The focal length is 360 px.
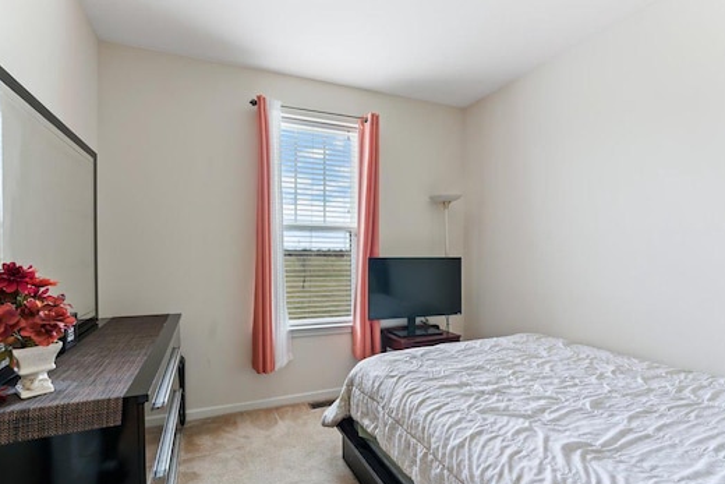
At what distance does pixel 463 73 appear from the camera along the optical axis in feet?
9.96

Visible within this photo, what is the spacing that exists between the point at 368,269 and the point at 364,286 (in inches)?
7.6

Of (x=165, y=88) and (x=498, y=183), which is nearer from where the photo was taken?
(x=165, y=88)

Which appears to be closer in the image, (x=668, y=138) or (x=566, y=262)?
(x=668, y=138)

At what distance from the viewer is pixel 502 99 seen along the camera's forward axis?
328 cm

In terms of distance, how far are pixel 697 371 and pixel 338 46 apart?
115 inches

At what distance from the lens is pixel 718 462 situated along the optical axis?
97 cm

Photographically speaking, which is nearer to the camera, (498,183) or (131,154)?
(131,154)

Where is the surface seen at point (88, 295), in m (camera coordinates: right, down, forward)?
(-1.51, 0.30, 2.01)

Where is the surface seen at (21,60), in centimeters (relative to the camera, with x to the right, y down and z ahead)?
(-133, -70, 149)

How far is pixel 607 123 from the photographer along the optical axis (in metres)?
2.41

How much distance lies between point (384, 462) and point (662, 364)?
5.52 ft

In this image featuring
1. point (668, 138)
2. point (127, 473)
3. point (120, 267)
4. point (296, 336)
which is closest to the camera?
point (127, 473)

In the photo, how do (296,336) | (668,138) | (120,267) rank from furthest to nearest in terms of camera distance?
(296,336) → (120,267) → (668,138)

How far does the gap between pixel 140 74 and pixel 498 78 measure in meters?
2.74

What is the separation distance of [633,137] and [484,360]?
1650 millimetres

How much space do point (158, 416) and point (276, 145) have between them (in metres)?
2.06

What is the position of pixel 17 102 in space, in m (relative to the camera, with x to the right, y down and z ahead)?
(-1.19, -0.48, 1.31)

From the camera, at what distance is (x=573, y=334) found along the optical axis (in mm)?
2542

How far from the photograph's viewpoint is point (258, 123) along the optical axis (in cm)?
286

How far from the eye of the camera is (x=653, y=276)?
82.7 inches

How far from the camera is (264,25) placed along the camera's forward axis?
7.95 feet

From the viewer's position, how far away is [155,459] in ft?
4.15
